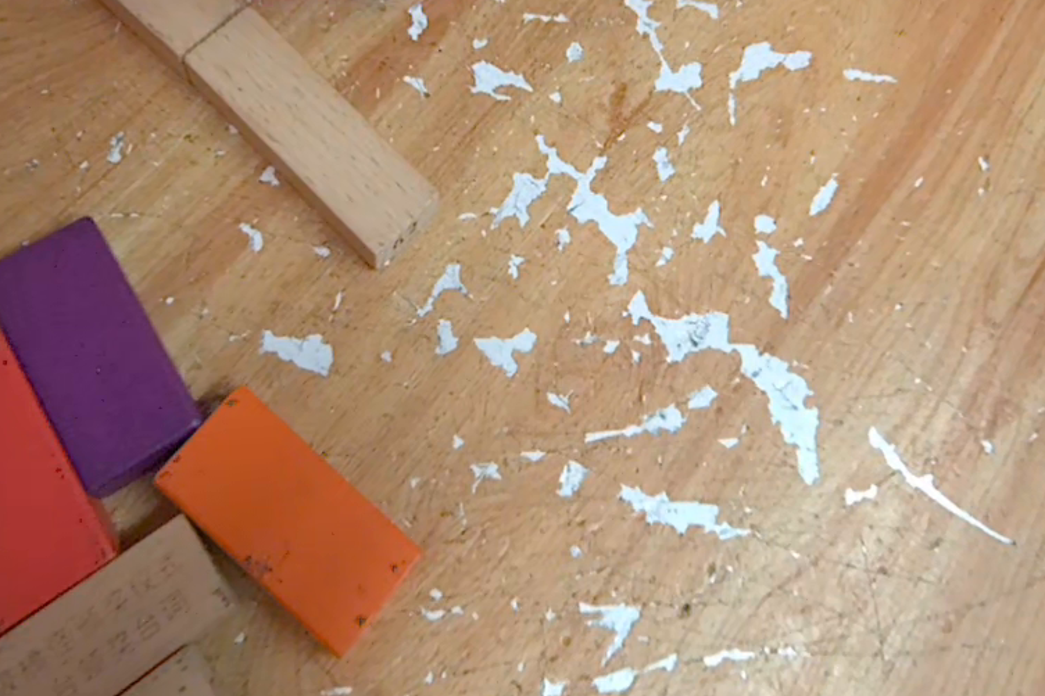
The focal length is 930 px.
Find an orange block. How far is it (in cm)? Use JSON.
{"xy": [249, 484], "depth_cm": 22.6}
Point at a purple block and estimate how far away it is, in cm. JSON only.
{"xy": [118, 402], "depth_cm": 22.7}
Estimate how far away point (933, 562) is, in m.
0.268
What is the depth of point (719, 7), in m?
0.314
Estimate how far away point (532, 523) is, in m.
0.249
